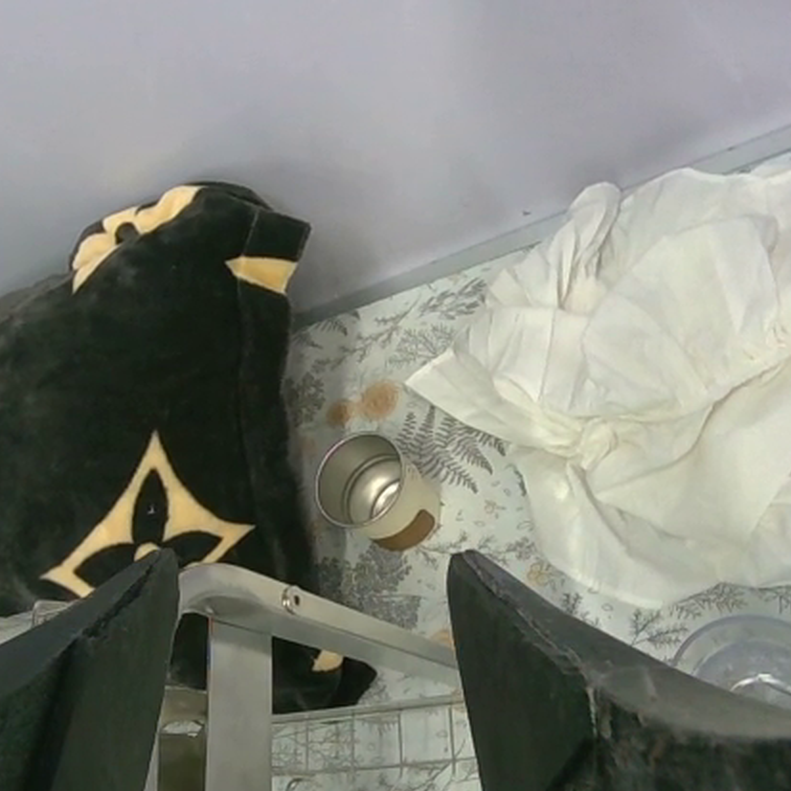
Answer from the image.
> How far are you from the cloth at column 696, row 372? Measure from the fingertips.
405 millimeters
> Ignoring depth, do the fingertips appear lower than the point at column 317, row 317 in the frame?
yes
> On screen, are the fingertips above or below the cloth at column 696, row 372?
below
